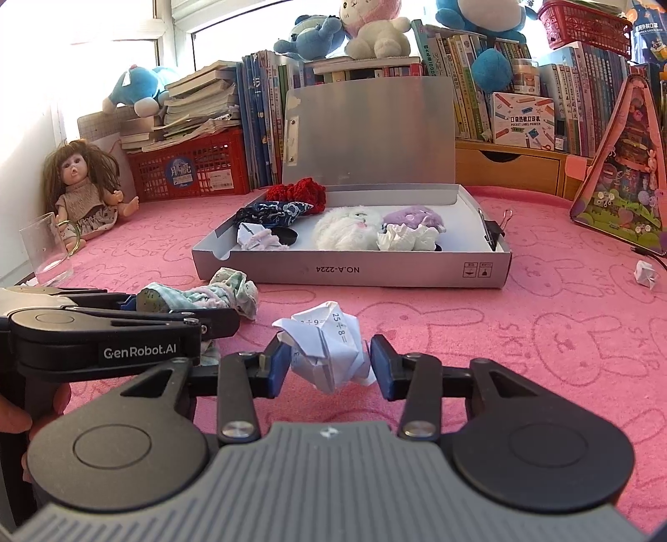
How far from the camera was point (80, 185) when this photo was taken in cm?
48.8

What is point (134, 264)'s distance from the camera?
363 mm

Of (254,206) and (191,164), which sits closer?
(254,206)

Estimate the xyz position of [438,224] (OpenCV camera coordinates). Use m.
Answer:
(0.113, -0.042, 0.306)

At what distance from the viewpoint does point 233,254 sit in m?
0.28

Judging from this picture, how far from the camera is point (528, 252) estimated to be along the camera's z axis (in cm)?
29.9

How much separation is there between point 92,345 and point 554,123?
64.8cm

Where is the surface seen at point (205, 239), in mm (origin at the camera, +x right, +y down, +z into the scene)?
(-132, -27, 310)

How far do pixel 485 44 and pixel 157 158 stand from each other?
0.78 m

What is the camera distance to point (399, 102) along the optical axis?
18.75 inches

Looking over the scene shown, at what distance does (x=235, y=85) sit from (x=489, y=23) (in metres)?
0.53

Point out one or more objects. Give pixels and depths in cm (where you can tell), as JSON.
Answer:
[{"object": "doll", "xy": [84, 188], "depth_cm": 49.6}, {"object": "crumpled white paper ball", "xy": [329, 346], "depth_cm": 12.4}, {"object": "glass", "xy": [44, 250]}]

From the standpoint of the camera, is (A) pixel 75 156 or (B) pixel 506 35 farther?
(A) pixel 75 156

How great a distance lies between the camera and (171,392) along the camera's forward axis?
67mm

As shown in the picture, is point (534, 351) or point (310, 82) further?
point (310, 82)

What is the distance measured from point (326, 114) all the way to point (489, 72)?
31.0cm

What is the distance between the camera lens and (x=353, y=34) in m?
0.55

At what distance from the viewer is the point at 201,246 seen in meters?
0.30
